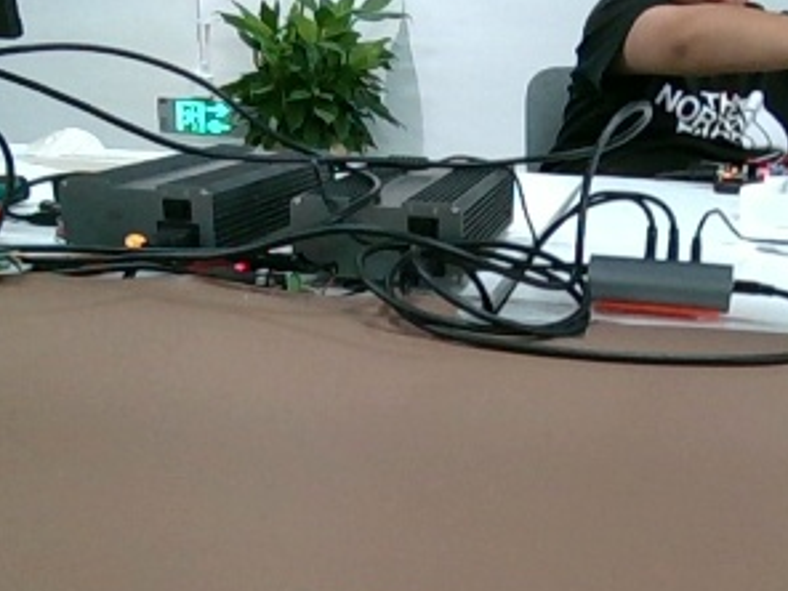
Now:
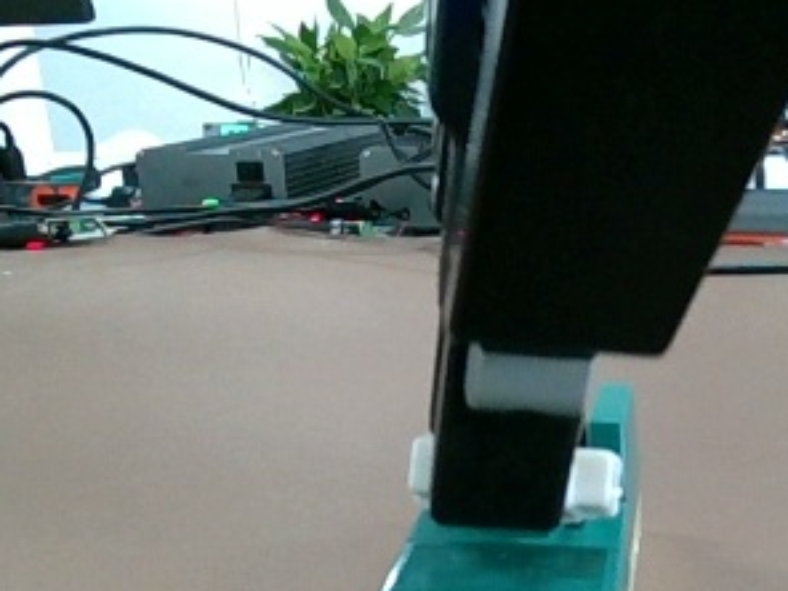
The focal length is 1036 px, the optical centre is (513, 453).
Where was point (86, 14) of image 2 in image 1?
[13, 28]
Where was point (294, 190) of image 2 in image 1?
[221, 232]
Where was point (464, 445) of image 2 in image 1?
moved
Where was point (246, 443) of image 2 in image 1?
[121, 585]
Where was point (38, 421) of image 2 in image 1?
out of view
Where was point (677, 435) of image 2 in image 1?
out of view
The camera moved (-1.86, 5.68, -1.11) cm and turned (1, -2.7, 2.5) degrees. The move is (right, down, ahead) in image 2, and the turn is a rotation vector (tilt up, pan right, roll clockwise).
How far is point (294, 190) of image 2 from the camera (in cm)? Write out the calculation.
In image 1: (221, 232)
Lens distortion: small
With the camera's turn undone = (221, 232) rotated by (-1, 2.7, -2.5) degrees = (265, 265)
Shift in y = 265 - 190 = 75 px
Pixels from centre = 265 - 453 = -188 px
Depth = (focal length × move down - pixels from centre × move ahead) / shift = (1036 × 5.68 - (-188) × (-1.11)) / 75 = (5884.48 - 208.68) / 75 = 5675.8 / 75 = 75.7 cm
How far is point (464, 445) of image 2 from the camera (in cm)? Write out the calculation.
In image 1: it moved, so can't triangulate
Estimated depth ≈ 16.1 cm
